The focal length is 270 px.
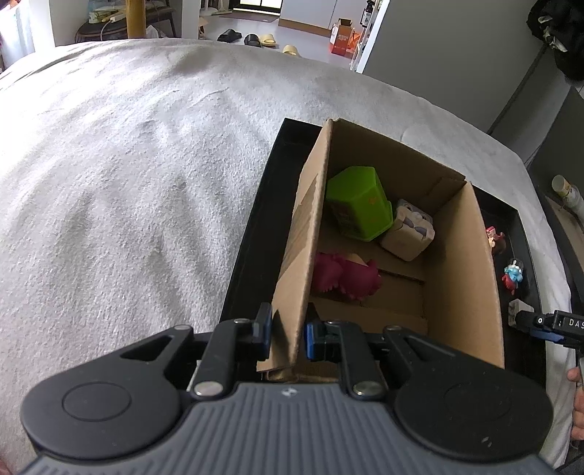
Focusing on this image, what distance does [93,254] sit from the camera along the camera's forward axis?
0.228m

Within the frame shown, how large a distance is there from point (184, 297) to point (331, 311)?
0.128m

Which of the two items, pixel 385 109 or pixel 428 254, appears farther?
pixel 385 109

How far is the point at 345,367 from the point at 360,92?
587 millimetres

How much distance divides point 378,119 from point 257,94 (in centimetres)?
23.1

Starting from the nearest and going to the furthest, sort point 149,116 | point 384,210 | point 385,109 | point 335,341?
point 335,341 < point 384,210 < point 149,116 < point 385,109

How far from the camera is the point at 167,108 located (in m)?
0.373

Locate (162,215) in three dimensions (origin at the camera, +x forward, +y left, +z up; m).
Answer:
(0.259, 0.131, 0.028)

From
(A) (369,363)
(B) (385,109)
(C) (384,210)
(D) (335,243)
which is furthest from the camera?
(B) (385,109)

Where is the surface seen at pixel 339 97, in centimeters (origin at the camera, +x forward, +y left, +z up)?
(47.5, -10.0, 28.7)

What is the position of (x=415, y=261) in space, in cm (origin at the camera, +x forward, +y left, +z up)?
(26.2, -13.2, -1.9)

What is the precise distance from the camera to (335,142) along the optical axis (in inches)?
8.79

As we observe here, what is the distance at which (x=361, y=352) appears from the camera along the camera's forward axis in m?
0.078

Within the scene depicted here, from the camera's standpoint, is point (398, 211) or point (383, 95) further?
point (383, 95)

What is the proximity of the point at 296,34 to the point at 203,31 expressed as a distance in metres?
0.915

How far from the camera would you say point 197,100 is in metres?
0.398

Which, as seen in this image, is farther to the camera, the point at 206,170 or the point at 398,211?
the point at 206,170

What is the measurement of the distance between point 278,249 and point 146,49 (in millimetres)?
676

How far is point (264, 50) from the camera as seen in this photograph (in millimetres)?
550

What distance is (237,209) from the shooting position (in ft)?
0.918

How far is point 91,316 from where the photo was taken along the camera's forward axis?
0.650 ft

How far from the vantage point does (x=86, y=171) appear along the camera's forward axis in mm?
274

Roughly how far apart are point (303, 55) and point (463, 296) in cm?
213.2
